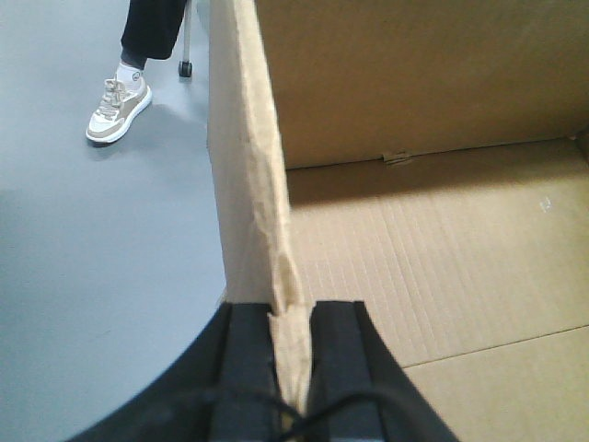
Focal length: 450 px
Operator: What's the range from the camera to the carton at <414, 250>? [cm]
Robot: 33.3
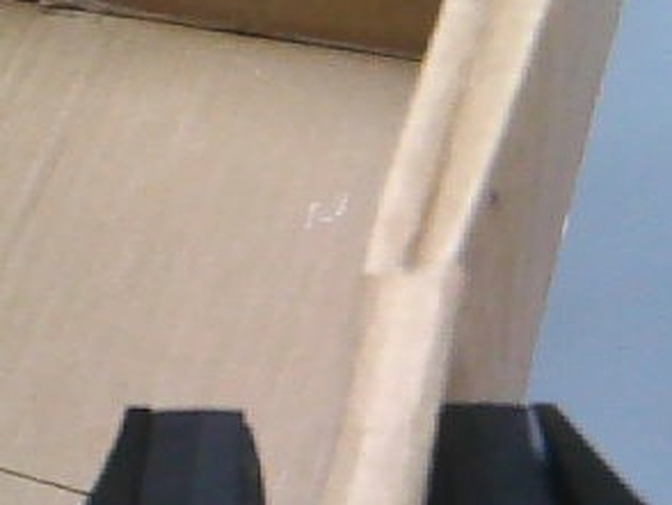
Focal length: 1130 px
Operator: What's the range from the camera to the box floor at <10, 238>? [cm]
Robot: 32.9
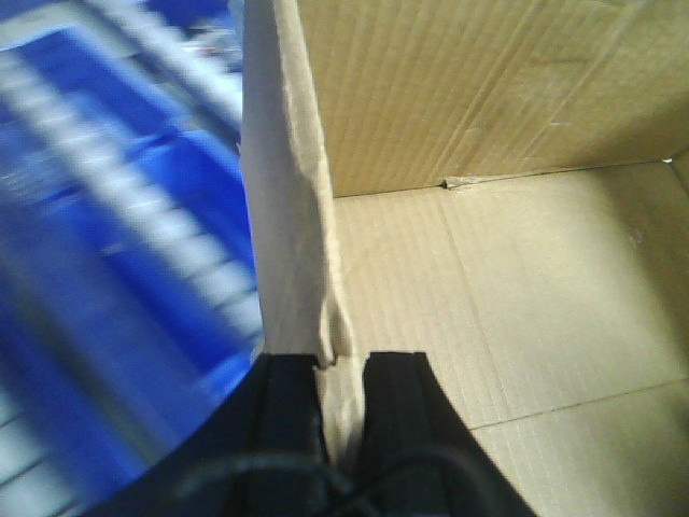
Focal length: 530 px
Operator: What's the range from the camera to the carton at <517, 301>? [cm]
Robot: 32.7
